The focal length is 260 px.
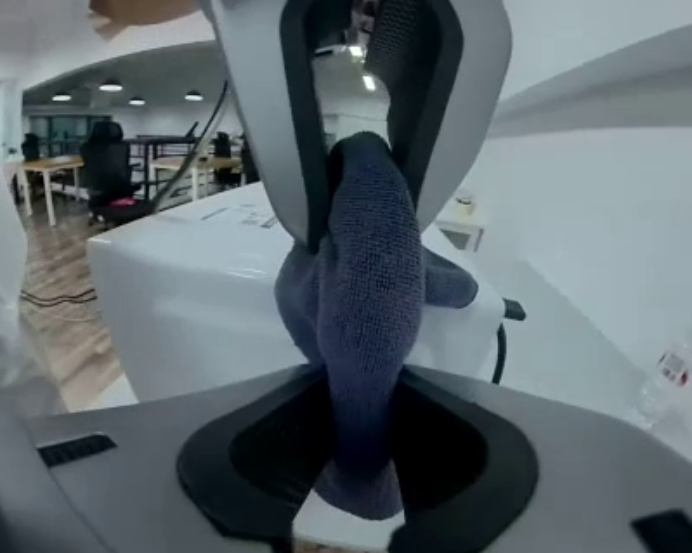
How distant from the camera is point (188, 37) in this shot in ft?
6.316

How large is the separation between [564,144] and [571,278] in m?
0.532

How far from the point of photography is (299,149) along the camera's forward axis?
72 mm

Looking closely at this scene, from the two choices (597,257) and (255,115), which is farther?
(597,257)

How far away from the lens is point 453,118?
0.070 metres

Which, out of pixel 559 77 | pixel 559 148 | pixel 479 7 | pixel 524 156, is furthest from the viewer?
pixel 524 156

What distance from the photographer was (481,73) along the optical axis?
63 millimetres

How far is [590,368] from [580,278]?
36.6 cm

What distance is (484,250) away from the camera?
145.7 cm

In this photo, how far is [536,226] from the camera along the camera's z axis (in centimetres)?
93.1

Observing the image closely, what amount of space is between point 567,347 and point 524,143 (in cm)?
110.0

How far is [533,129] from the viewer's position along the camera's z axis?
0.966 meters

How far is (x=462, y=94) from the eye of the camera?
0.067m

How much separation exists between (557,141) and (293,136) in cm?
123.1

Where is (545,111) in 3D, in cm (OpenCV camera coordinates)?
(91.1, -72.6, 85.0)

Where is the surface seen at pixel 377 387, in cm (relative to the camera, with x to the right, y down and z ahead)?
(1.1, 4.0, 9.2)

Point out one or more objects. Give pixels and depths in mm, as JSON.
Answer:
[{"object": "dark blue cloth", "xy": [372, 293], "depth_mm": 83}]

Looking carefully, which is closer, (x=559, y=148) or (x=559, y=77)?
(x=559, y=77)
